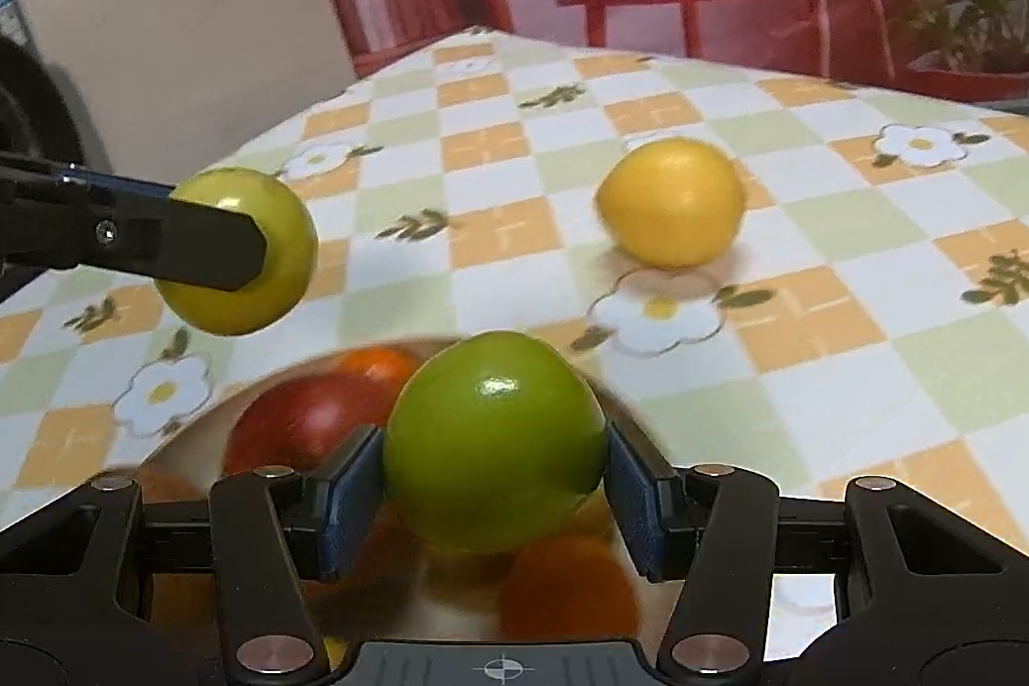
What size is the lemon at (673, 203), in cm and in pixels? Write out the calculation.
Physical size: about 6.0 cm
Edge pixels: (611, 235), (737, 172)
Size in pixels = sqrt((737 - 611)^2 + (235 - 172)^2) = 141 px
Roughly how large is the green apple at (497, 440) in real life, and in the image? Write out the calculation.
Physical size: about 4.2 cm
Edge pixels: (410, 527), (571, 367)
Size in pixels = sqrt((571 - 410)^2 + (527 - 367)^2) = 227 px
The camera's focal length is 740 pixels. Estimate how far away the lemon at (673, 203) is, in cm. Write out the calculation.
Depth = focal length * physical size / size in pixels = 740 * 6.0 / 141 = 31.5 cm
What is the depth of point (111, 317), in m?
0.395
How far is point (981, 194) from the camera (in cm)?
31.8
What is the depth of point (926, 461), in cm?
20.6
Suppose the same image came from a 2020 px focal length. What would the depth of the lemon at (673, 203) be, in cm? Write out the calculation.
Depth = focal length * physical size / size in pixels = 2020 * 6.0 / 141 = 86.0 cm
